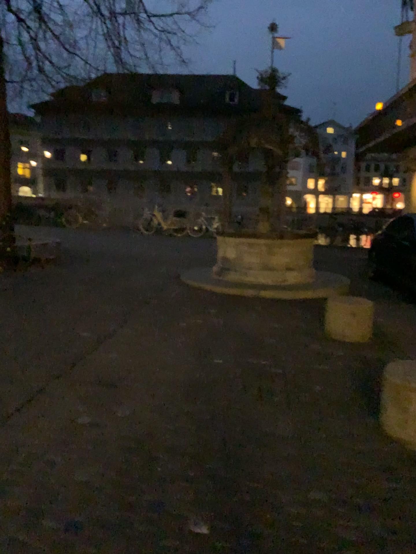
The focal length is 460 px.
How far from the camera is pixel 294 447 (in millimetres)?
2607

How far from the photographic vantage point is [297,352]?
4375 millimetres

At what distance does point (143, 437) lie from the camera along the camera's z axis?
2635 mm

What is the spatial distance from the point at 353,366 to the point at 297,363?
497mm

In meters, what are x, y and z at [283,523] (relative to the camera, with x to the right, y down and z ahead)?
(0.32, 1.07, 1.96)

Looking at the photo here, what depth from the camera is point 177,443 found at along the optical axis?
2586mm

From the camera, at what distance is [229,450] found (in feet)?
8.36

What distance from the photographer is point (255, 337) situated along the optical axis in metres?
4.81

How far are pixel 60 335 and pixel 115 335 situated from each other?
20.3 inches

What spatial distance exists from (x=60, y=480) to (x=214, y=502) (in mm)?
733

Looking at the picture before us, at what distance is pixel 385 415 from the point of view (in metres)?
2.76

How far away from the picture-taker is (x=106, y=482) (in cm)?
219

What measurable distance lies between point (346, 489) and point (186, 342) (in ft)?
8.20

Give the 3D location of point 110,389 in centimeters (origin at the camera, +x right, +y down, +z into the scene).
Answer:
(-69, 84, 330)

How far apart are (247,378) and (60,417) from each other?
1468 millimetres

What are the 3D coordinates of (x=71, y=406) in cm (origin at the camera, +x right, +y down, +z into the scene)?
(-87, 88, 299)

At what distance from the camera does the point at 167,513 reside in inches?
78.5
